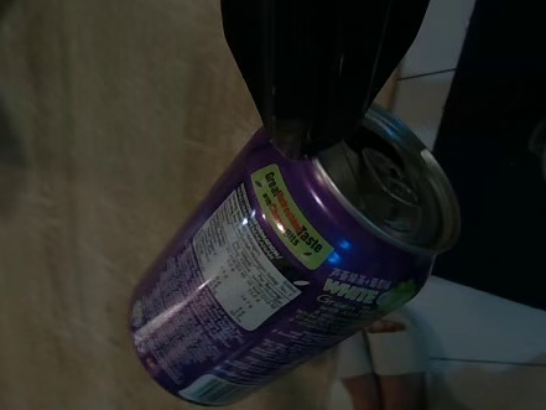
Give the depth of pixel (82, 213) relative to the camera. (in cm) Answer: It's about 26.4 centimeters away.
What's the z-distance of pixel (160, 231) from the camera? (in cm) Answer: Close to 24.6 centimeters.
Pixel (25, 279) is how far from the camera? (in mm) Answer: Its depth is about 306 millimeters.
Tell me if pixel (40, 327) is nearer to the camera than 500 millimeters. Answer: Yep.
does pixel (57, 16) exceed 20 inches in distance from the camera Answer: Nope.
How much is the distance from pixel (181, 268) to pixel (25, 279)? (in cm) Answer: Around 20.0 centimeters.
